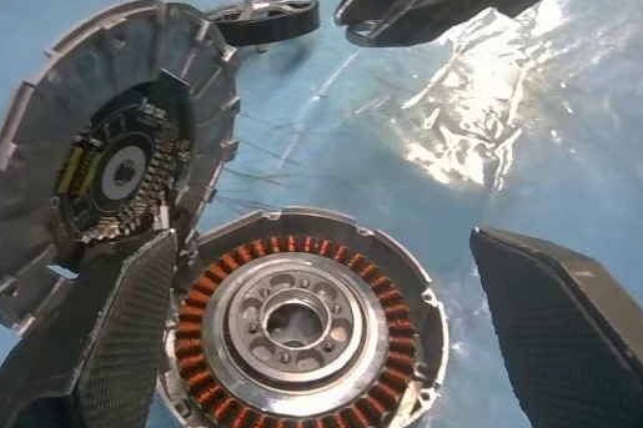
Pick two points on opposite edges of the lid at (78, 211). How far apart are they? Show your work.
Physical span ≈ 8.6 cm
Endpoints: (17, 330), (185, 5)
Span in pixels = √((185 − 17)² + (330 − 5)²) = 366 px
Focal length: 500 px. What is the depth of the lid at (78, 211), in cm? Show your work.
Distance = focal length × physical span ÷ span in pixels = 500 × 8.6 ÷ 366 = 11.7 cm
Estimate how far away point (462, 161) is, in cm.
26.4
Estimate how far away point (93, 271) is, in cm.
7.8
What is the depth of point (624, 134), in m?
0.28
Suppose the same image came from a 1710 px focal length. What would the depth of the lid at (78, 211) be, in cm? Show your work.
Distance = focal length × physical span ÷ span in pixels = 1710 × 8.6 ÷ 366 = 40.2 cm
